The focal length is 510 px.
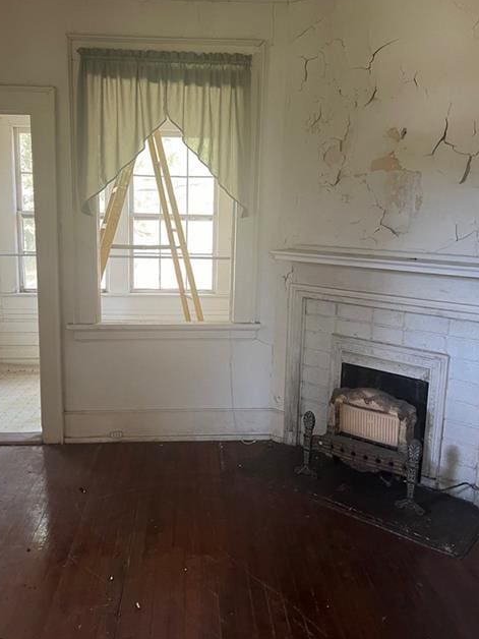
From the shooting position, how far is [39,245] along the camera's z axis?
308cm

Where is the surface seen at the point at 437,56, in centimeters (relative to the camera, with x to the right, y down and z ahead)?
(99, -132, 256)

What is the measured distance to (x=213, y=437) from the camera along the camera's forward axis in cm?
345

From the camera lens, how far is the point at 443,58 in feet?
8.36

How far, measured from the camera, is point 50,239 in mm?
3072

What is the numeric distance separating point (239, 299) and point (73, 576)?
180 cm

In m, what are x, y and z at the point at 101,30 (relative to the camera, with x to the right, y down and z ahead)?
(-0.80, -1.67, 2.88)

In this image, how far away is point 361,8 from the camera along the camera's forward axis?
2729mm

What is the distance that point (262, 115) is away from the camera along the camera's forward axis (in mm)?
3076

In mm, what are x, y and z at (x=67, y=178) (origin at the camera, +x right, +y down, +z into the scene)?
(-1034, -848, 3023)

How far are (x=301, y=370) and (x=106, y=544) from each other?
153cm

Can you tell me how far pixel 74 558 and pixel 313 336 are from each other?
1.78m

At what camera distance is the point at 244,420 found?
11.3 feet

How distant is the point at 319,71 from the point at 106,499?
8.67 feet

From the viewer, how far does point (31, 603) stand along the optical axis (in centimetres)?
202

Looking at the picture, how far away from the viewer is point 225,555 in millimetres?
2344

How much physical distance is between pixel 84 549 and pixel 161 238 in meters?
2.34

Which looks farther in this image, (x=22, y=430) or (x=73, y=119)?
(x=22, y=430)

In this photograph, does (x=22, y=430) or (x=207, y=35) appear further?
(x=22, y=430)

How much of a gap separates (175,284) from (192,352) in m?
0.80
